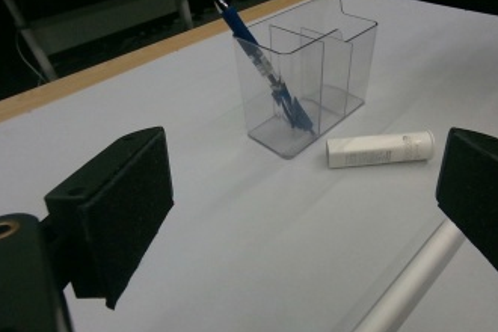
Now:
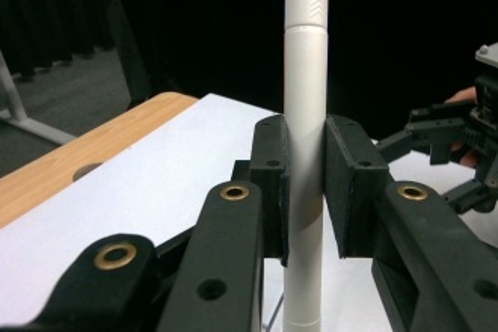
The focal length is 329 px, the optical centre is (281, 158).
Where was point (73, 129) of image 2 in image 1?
hidden
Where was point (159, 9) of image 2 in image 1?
out of view
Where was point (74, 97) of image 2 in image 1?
hidden
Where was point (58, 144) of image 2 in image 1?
hidden
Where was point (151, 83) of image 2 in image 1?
hidden
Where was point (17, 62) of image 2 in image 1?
[192, 3]
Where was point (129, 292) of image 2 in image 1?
on the gripper
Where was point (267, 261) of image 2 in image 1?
[363, 74]
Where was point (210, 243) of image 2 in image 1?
on the gripper
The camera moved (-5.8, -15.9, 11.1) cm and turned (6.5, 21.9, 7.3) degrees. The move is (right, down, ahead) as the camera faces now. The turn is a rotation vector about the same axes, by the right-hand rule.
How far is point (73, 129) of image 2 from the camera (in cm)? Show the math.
Same point in image 1: hidden, so can't triangulate
Estimated depth: about 163.3 cm
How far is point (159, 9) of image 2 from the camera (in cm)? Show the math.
Same point in image 1: out of view, so can't triangulate
Estimated depth: about 109.9 cm
